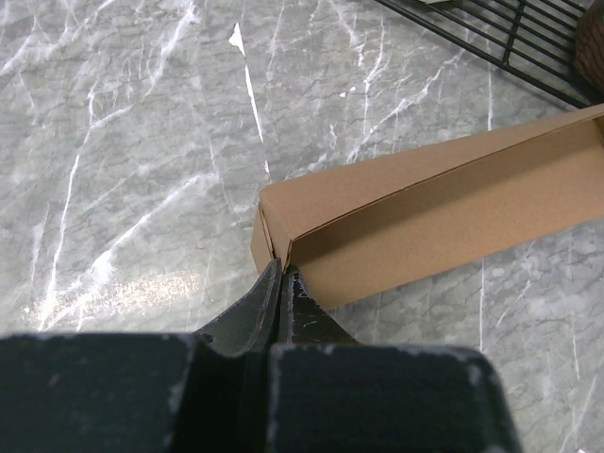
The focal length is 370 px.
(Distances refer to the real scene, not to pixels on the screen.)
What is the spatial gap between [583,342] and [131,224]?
329mm

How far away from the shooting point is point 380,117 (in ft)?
0.930

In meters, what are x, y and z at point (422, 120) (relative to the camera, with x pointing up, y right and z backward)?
(0.085, 0.096, -0.289)

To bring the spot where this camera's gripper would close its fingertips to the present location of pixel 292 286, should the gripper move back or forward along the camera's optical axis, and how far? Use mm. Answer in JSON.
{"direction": "back", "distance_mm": 33}

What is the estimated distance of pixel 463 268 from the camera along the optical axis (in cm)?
26.6

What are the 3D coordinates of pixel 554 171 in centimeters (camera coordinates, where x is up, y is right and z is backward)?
(3.1, 13.7, -19.8)

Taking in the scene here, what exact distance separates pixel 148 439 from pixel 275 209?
4.80 inches

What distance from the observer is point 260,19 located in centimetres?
28.6

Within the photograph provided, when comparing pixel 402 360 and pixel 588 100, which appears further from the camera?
pixel 588 100

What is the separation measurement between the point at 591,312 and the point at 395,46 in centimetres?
25.7

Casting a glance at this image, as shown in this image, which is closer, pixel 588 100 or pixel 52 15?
pixel 52 15

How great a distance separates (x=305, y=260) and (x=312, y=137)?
0.417 ft

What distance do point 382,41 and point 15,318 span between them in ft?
1.059

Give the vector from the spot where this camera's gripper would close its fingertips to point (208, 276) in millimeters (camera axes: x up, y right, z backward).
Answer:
(-12, -53, -85)

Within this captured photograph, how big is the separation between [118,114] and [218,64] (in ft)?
0.261

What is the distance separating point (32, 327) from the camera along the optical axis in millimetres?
212

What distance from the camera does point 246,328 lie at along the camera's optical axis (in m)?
0.083

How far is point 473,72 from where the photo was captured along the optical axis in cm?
31.0

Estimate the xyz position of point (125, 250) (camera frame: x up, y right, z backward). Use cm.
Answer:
(-1.4, -11.0, -23.0)

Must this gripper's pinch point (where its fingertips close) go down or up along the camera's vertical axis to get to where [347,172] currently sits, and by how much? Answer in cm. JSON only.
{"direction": "up", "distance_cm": 4.4}

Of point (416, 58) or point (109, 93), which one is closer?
point (109, 93)

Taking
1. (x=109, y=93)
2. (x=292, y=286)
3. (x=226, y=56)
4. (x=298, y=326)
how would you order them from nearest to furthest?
1. (x=298, y=326)
2. (x=292, y=286)
3. (x=109, y=93)
4. (x=226, y=56)

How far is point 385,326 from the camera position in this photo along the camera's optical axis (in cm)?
24.7

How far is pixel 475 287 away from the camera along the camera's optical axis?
0.264 m

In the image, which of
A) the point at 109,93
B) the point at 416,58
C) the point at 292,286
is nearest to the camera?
the point at 292,286

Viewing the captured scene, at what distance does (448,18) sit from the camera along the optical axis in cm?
30.5

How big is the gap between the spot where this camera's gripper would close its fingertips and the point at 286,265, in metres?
0.009
